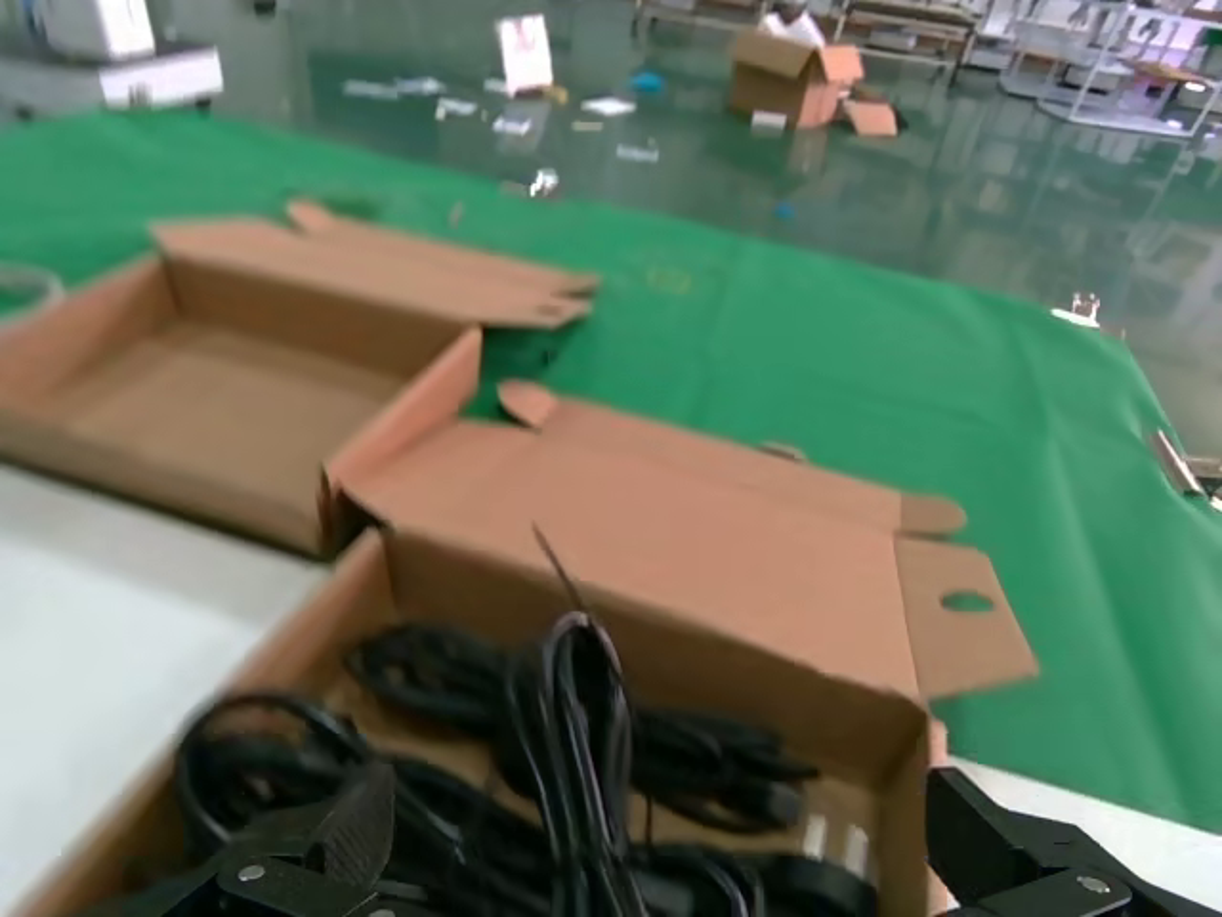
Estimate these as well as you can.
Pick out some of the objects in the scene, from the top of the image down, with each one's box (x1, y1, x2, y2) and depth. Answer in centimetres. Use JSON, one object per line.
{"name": "open brown cardboard box", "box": [727, 29, 863, 128], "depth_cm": 386.1}
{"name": "green cloth", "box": [0, 113, 1222, 829], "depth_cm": 58.1}
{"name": "open brown cardboard box", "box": [0, 204, 596, 554], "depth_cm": 50.3}
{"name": "open brown cardboard box", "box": [19, 382, 1035, 917], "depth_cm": 34.2}
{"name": "black cable bundle", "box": [506, 611, 647, 917], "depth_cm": 24.1}
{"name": "black cable bundle", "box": [348, 623, 817, 833], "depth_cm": 29.0}

